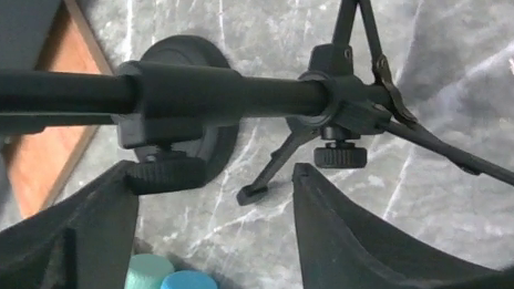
Lining my fingers up with the wooden board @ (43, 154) takes a sideways move of 7 inches to the left.
Only counting the approach direction, the wooden board is forward of the fingertip plane by 8 inches.
